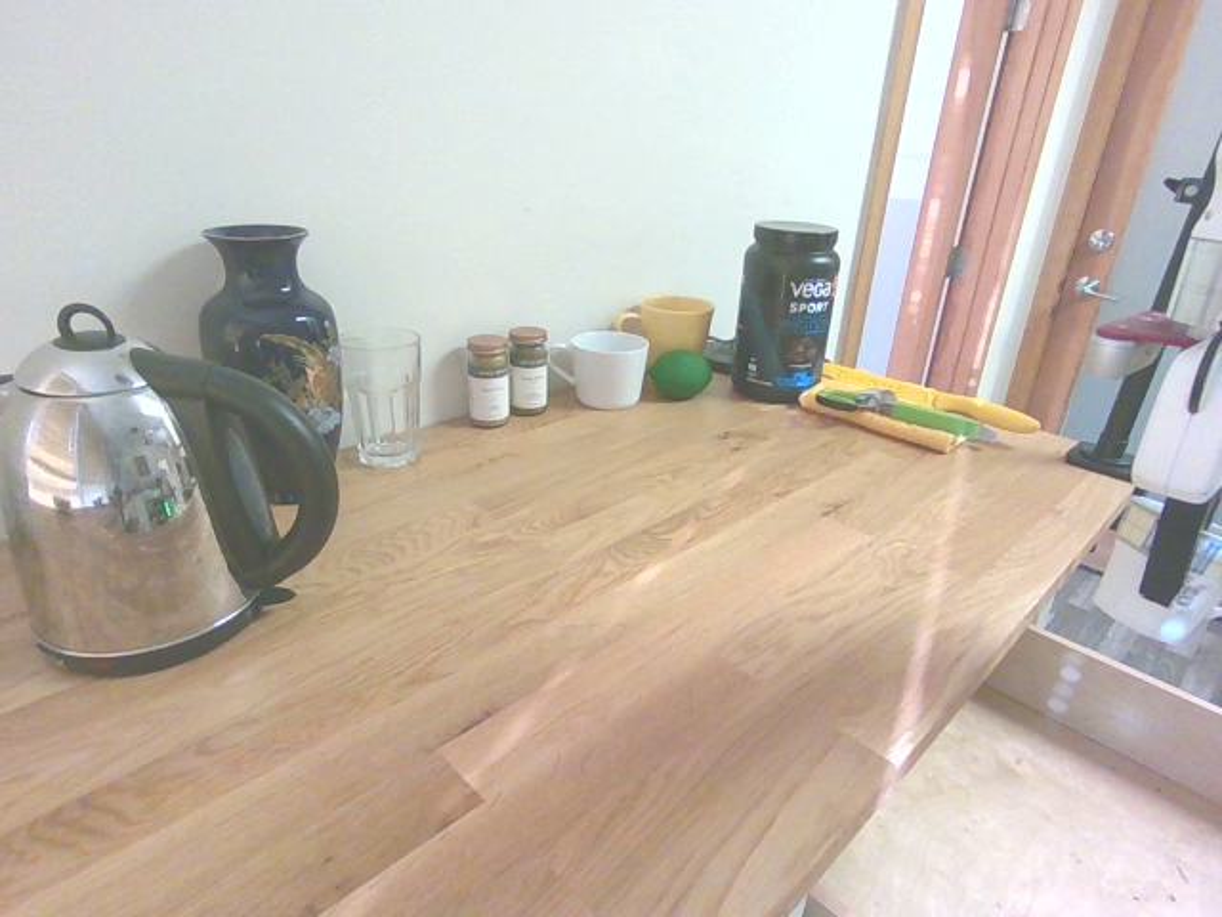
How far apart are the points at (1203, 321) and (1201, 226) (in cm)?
5.3
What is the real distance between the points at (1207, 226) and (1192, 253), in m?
0.01
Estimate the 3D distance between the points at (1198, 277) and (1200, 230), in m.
0.03
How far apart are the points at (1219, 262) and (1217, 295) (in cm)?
1.7
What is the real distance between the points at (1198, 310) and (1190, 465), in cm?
9.5
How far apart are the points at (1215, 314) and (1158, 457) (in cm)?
8.8
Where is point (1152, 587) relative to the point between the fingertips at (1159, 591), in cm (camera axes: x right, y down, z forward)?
-0.8, -0.3, -0.4
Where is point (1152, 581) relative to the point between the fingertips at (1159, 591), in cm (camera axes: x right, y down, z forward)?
-0.9, -0.7, -0.6
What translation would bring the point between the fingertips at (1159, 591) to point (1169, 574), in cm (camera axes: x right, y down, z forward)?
-0.6, -1.4, -1.6
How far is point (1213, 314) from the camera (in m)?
0.40
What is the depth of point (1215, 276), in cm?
39.3
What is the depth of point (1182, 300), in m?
0.41
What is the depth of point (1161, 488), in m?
0.38
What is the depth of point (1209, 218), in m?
0.40
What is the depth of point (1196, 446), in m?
0.37
